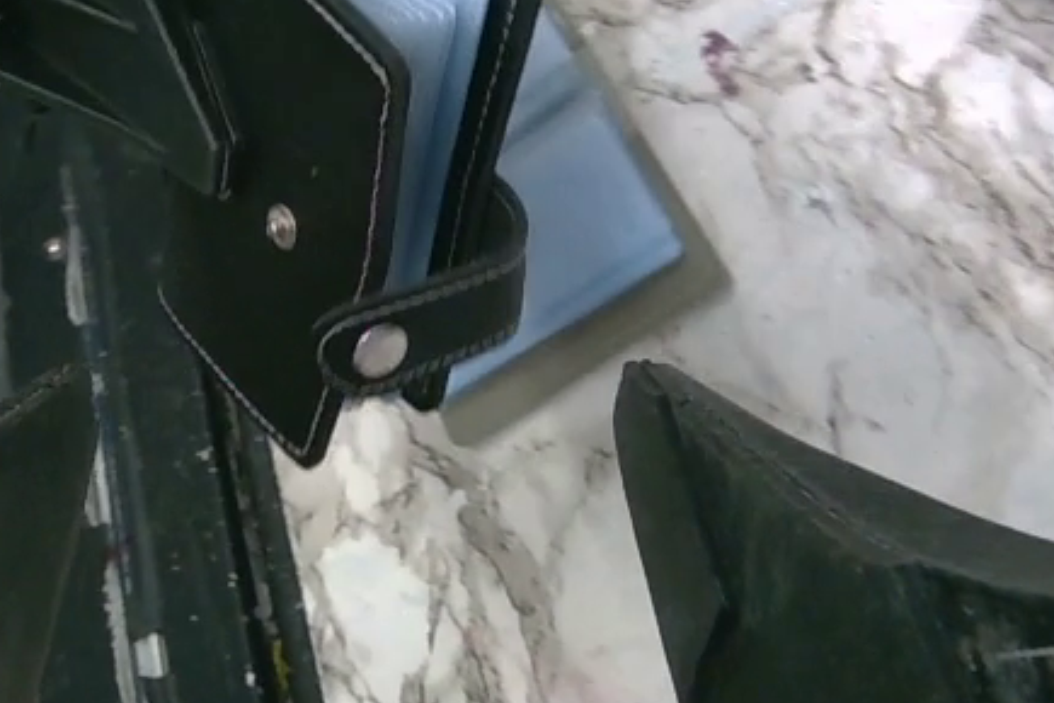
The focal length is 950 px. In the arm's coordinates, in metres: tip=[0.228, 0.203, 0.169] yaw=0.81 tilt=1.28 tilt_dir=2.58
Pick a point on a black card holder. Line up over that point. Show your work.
Black card holder: at (275, 292)
Going straight down, the gripper lands at: (692, 482)
Gap right in the picture ~ -0.034 m
Gap up in the picture ~ 0.027 m
Picture right, in the arm's axes = (cos(yaw), sin(yaw)) = (cos(0.81), sin(0.81)) = (0.689, 0.724)
Picture up, in the arm's axes = (-sin(yaw), cos(yaw)) = (-0.724, 0.689)
Move = gap right * picture right + gap up * picture up = -0.034 * (0.689, 0.724) + 0.027 * (-0.724, 0.689) = (-0.043, -0.006) m
New position = tip + move = (0.228, 0.203) + (-0.043, -0.006) = (0.185, 0.197) m
Distance to move = sqrt((-0.043)**2 + (-0.006)**2) = 0.043 m
Lined up before the move (within 0.02 m)? 0.043 >= 0.02, so no
